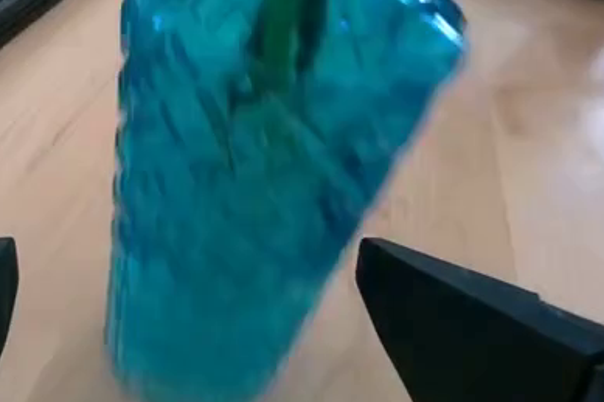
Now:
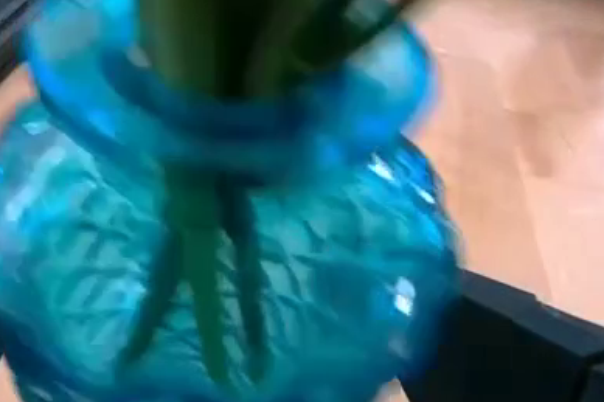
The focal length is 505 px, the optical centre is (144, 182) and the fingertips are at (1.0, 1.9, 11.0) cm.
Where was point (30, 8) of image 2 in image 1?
out of view
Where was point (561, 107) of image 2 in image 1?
[541, 86]
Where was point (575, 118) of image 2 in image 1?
[551, 94]
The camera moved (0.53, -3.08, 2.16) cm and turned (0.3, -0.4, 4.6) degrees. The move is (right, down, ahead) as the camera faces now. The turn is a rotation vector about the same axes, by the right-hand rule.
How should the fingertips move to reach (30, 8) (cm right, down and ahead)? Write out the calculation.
In image 1: out of view, so can't triangulate
Depth ≈ 29.7 cm
Right of the camera = (x − centre x) × depth ÷ focal length = (30 − 144) × 29.7 ÷ 505 = -6.7 cm
Down from the camera = (y − centre y) × depth ÷ focal length = (8 − 182) × 29.7 ÷ 505 = -10.2 cm
From the fingertips = (right, down, depth) − fingertips = (-6.7, -10.2, 29.7) − (1.0, 1.9, 11.0) = (-7.7, -12.1, 18.7) cm
Between the fingers? no
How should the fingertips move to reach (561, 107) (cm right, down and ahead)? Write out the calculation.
In image 1: (541, 86)
Lens distortion: small
Without the rotation = (541, 86) rotated by (-0.3, 0.4, -4.6) degrees = (537, 56)
Disparity in y = 56 − 107 = -51 px
Pixels from centre = 56 − 182 = -126 px
Depth = (focal length × move down − pixels from centre × move ahead) ÷ disparity = (505 × (-3.08) − (-126) × 2.16) ÷ (-51) = (-1555.4 − (-272.16)) ÷ (-51) = -1283.24 ÷ (-51) = 25.2 cm
Right of the camera ≈ 21.1 cm
Down from the camera ≈ -3.8 cm
From the fingertips = (right, down, depth) − fingertips = (21.1, -3.8, 25.2) − (1.0, 1.9, 11.0) = (20.1, -5.7, 14.2) cm
Between the fingers? no
